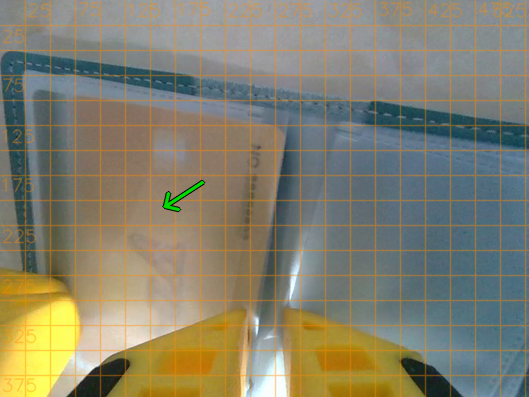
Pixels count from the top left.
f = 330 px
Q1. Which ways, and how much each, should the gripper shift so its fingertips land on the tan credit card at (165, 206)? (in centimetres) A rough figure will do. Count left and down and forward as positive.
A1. [3, -3, 2]

